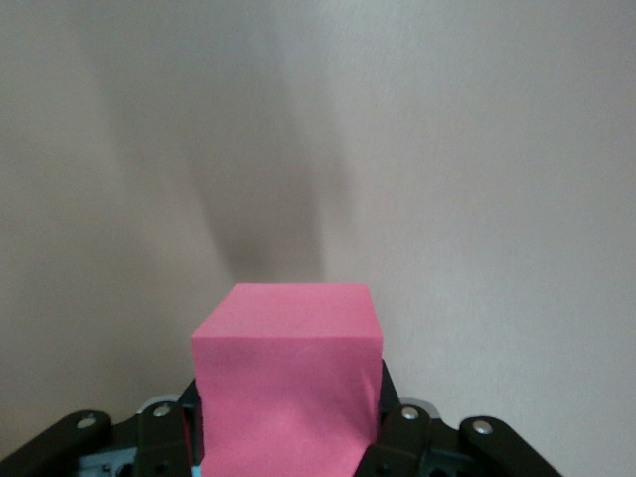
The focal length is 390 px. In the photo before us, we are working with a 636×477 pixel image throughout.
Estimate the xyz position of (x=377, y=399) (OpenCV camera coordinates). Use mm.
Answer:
(17, 49, 119)

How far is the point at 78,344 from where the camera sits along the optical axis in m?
0.285

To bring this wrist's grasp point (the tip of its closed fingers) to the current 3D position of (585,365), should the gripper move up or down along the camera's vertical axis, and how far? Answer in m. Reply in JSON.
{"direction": "down", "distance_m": 0.020}

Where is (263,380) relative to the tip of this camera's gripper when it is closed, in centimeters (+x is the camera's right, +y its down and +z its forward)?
(-0.7, -2.1, -4.7)

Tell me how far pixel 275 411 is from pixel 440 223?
17.3 cm

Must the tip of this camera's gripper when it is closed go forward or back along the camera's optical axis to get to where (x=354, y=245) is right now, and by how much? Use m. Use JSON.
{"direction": "forward", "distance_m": 0.093}

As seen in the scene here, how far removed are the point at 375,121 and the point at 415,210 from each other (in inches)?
2.44

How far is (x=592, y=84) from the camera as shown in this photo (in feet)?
0.752

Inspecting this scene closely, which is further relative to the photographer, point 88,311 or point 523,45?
point 88,311

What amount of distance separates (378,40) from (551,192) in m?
0.144

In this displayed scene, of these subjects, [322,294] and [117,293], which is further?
[117,293]

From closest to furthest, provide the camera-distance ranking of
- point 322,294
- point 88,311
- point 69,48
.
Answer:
1. point 322,294
2. point 69,48
3. point 88,311

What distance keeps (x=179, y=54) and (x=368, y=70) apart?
0.121 m

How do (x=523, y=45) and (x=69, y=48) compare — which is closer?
(x=523, y=45)

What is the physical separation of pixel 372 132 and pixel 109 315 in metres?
0.226

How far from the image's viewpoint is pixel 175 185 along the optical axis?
260 mm

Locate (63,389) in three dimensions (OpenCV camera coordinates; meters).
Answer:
(-0.198, 0.112, 0.293)

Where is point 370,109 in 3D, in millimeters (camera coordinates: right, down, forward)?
(31, -84, 241)

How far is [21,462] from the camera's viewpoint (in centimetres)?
9.1

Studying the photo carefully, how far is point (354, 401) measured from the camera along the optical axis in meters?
0.117

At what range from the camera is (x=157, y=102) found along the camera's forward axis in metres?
0.251

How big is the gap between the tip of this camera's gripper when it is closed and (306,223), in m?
0.119

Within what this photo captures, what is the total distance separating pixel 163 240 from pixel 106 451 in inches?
7.14

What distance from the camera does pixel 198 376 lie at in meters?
0.120

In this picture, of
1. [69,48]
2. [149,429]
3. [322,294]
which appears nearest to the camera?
[149,429]

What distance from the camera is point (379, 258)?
0.257 metres

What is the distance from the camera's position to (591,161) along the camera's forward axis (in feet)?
0.775
